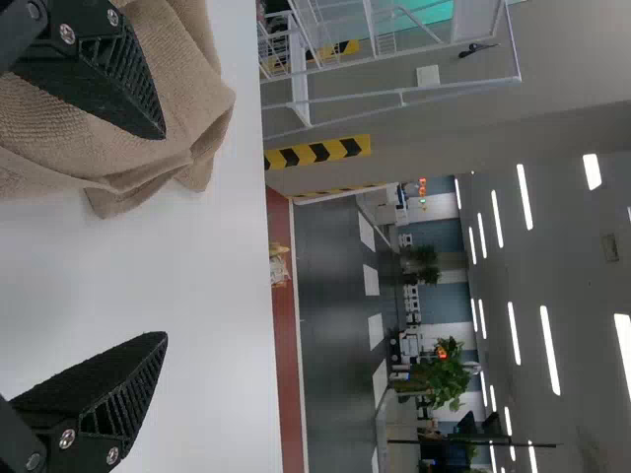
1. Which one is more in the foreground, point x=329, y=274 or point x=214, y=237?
point x=214, y=237
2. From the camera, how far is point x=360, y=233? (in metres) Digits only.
6.81
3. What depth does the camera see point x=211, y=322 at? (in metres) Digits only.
0.40
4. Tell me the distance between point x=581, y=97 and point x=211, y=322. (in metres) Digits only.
2.25
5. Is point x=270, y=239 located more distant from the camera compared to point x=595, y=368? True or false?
False
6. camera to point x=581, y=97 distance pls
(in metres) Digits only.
1.95
